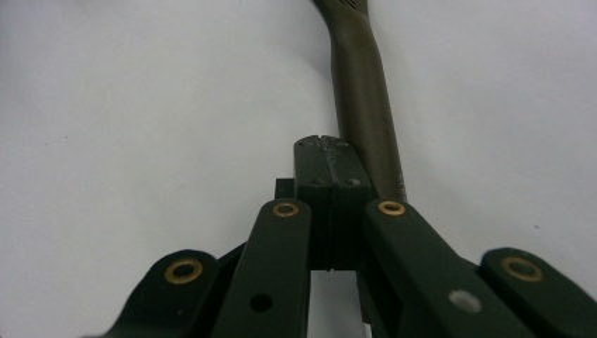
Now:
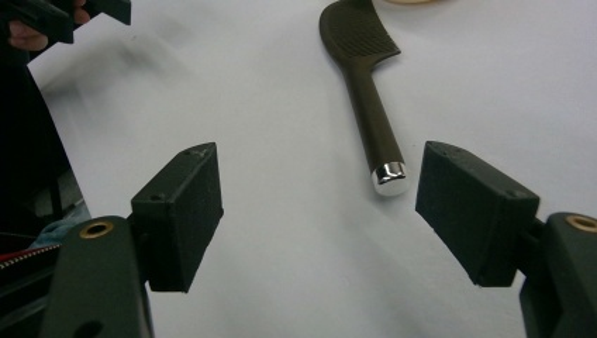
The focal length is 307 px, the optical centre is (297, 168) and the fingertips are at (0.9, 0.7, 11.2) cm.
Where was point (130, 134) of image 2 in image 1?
[33, 108]
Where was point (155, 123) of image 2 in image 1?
[71, 92]
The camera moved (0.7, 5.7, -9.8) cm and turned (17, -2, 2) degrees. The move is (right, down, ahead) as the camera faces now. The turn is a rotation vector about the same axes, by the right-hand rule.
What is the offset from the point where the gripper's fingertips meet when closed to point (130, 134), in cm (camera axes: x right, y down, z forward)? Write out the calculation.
In image 1: (33, 108)
Lens distortion: small
With the camera's turn undone = (33, 108) rotated by (-17, 2, -2) degrees = (53, 209)
Shift in x = 53 - 130 = -77 px
Pixels from centre = 53 - 297 = -244 px
Depth = (focal length * move right - pixels from centre * move ahead) / shift = (307 * 0.7 - (-244) * (-9.8)) / (-77) = (214.9 - 2391.2) / (-77) = -2176.3 / (-77) = 28.3 cm
Right of the camera ≈ -15.6 cm
Down from the camera ≈ -3.2 cm
Offset = (right, down, depth) - fingertips = (-15.6, -3.2, 28.3) - (0.9, 0.7, 11.2) = (-16.5, -3.9, 17.1) cm
Would closing now pinch that exact spot? no
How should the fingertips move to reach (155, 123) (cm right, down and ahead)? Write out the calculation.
In image 1: (71, 92)
Lens distortion: small
With the camera's turn undone = (71, 92) rotated by (-17, 2, -2) degrees = (91, 193)
Shift in y = 193 - 123 = 70 px
Pixels from centre = 193 - 168 = 25 px
Depth = (focal length * move down - pixels from centre * move ahead) / shift = (307 * 5.7 - 25 * (-9.8)) / 70 = (1749.9 - (-245)) / 70 = 1994.9 / 70 = 28.5 cm
Right of the camera = (x - centre x) * depth / focal length = (155 - 297) * 28.5 / 307 = -13.2 cm
Down from the camera = (y - centre y) * depth / focal length = (123 - 168) * 28.5 / 307 = -4.2 cm
Offset = (right, down, depth) - fingertips = (-13.2, -4.2, 28.5) - (0.9, 0.7, 11.2) = (-14.1, -4.9, 17.3) cm
Would closing now pinch that exact spot? no
